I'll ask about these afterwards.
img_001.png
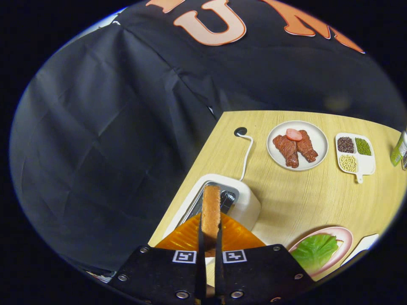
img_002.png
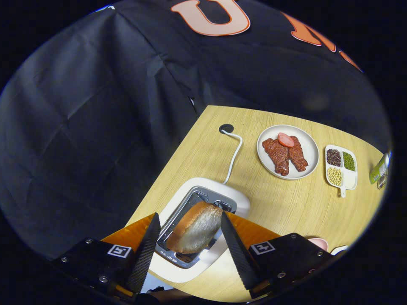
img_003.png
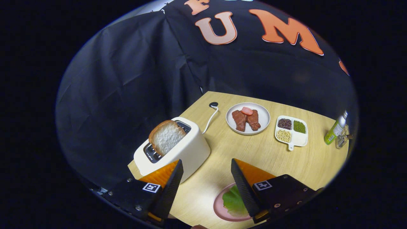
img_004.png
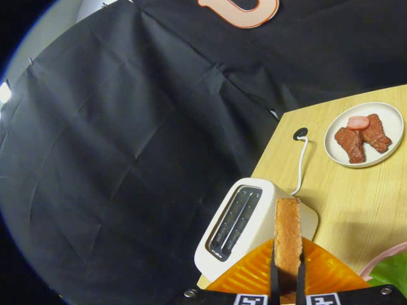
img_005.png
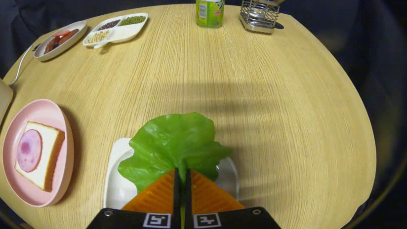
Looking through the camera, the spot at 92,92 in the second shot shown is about 431 millimeters away.
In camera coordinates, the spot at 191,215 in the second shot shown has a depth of 135 millimeters.
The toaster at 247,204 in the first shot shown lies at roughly 201 millimeters from the camera.
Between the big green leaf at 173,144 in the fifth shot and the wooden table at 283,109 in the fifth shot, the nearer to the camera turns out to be the big green leaf.
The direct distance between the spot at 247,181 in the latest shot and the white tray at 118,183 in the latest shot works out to 139 millimeters.
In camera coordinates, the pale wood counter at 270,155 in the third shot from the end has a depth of 293 millimeters.
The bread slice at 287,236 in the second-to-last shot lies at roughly 103 millimeters from the camera.
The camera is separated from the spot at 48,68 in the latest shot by 250 millimeters.
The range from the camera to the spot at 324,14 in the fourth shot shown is 394 millimeters.
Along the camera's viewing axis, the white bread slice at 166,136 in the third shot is 231 millimeters out.
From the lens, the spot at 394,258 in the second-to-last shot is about 157 millimeters away.
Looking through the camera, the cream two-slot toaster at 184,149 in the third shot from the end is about 229 millimeters away.
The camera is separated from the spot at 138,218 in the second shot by 368 millimeters.
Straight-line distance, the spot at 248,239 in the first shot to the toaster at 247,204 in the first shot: 128 millimeters.
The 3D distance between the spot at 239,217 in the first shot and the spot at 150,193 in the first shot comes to 753 millimeters.
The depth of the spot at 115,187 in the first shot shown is 646 millimeters.
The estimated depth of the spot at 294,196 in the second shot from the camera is 290 millimeters.
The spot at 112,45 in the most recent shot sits 277 millimeters from the camera.
